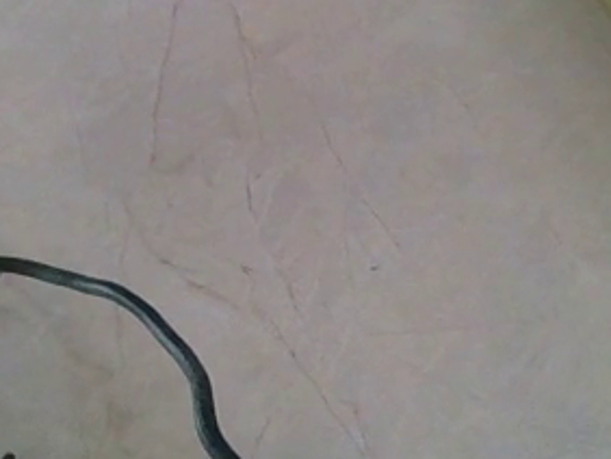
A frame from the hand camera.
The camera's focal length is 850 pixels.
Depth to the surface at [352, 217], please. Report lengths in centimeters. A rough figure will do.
~19 cm
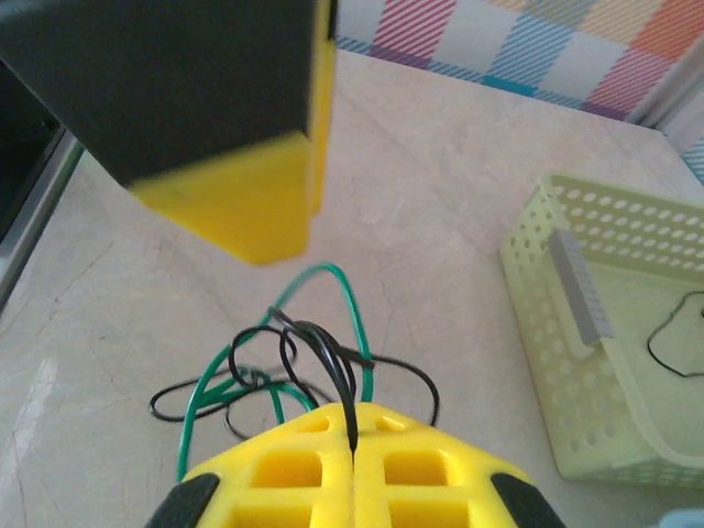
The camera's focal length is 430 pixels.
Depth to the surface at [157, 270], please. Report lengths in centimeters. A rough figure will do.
~28 cm
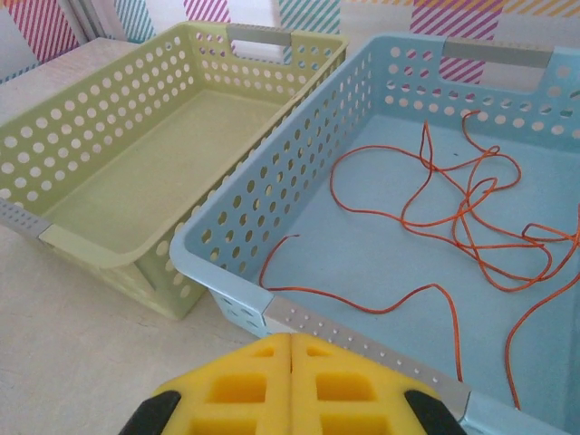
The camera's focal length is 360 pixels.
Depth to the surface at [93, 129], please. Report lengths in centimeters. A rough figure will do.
~35 cm
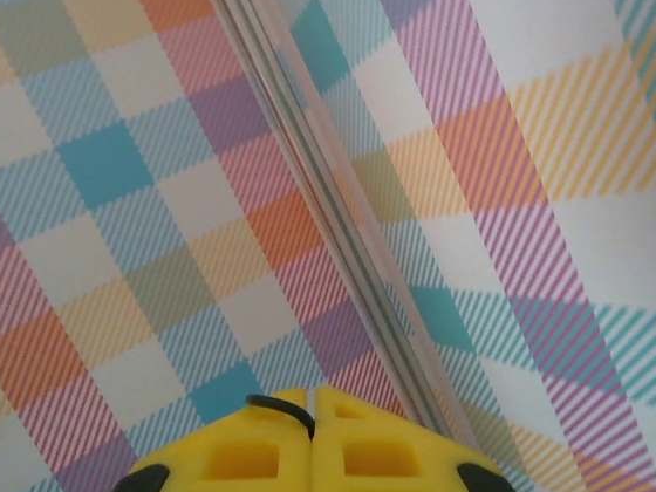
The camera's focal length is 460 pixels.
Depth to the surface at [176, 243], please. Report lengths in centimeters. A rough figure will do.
~58 cm
